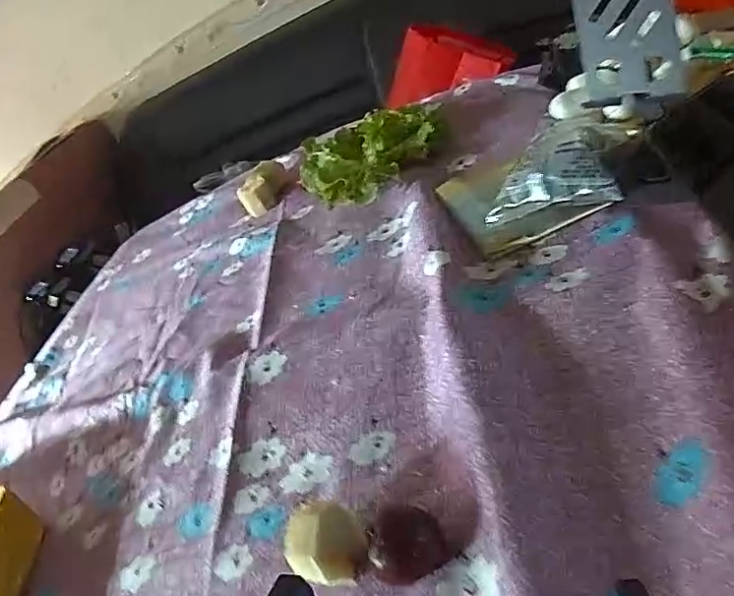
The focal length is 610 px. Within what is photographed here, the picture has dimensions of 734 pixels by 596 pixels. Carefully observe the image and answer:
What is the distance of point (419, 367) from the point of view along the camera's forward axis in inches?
11.20

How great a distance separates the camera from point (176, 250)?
62.9 centimetres

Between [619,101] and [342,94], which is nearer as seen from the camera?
[619,101]

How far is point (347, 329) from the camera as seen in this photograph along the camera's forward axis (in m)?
0.33

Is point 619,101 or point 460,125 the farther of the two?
point 460,125

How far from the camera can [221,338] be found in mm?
403

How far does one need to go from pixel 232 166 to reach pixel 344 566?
121.6cm

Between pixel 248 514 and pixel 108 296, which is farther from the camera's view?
pixel 108 296

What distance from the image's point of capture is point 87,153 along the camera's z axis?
1756 mm

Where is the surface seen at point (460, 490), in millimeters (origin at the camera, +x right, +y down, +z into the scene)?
(34, 70, 211)

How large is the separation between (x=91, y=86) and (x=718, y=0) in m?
1.80

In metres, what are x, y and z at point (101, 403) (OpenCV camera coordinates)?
(-0.205, 0.071, 0.429)

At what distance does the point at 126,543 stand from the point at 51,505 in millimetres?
121

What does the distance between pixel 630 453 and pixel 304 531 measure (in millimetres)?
121

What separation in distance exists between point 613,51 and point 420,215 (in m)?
0.16

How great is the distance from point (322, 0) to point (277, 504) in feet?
5.17

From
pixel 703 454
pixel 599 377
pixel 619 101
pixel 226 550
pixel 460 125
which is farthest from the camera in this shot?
pixel 460 125

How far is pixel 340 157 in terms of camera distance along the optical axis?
0.48 meters

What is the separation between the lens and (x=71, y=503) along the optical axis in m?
0.35

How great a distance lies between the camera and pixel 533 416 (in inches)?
8.62

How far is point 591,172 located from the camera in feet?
0.96

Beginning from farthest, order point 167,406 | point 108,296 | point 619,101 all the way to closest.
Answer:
point 108,296 → point 167,406 → point 619,101

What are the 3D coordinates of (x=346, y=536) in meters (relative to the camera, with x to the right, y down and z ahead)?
(-0.009, 0.086, 0.208)
